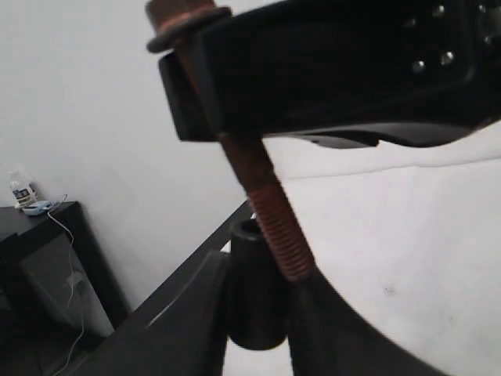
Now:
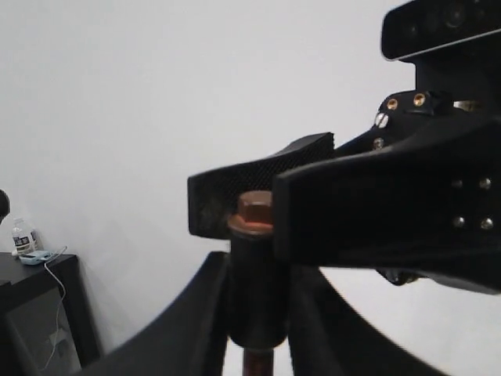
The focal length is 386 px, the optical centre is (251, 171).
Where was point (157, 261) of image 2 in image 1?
[157, 199]
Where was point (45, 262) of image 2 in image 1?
[47, 211]
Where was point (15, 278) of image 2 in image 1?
[21, 229]
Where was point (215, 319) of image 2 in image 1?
on the gripper
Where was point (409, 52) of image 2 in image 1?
moved
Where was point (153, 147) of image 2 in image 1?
[134, 84]
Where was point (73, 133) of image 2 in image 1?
[50, 77]
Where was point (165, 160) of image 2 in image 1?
[149, 96]
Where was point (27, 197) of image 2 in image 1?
[18, 149]
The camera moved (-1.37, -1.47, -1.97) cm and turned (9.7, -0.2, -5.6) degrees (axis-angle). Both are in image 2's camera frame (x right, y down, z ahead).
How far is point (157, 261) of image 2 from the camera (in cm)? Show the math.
In image 1: (157, 199)
Lens distortion: small
With the camera's turn undone = (157, 199) rotated by (-9.7, 0.2, 5.6) degrees = (151, 256)
Parallax in x = 151 - 157 = -6 px, too small to triangulate
Depth by eye: about 109.2 cm
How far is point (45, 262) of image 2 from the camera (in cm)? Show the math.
In image 1: (47, 211)
Lens distortion: small
With the camera's turn undone = (47, 211) rotated by (-9.7, 0.2, 5.6) degrees = (37, 258)
Parallax in x = 37 - 45 = -8 px, too small to triangulate
Depth by eye: about 129.1 cm
